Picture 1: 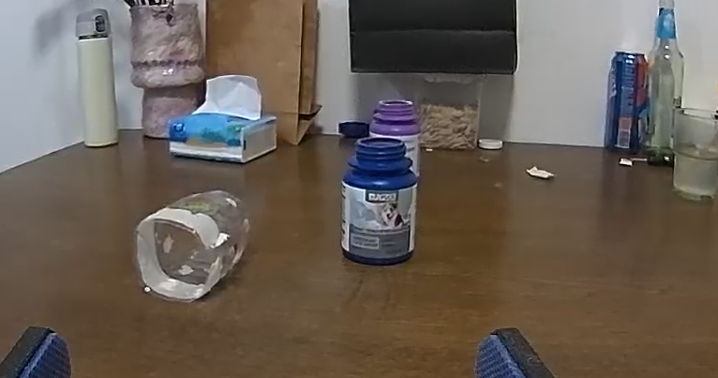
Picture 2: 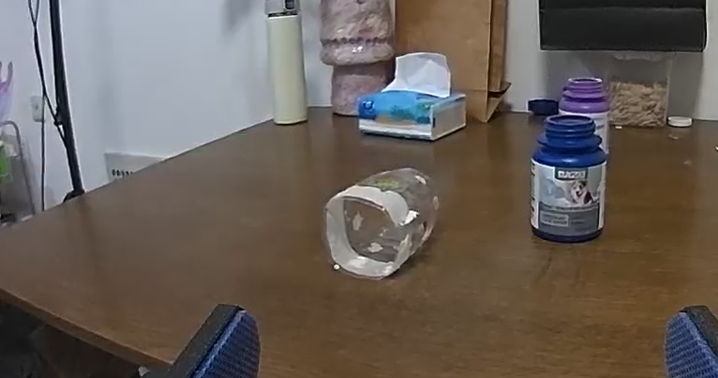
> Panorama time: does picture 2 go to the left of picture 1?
yes
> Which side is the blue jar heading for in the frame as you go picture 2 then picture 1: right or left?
left
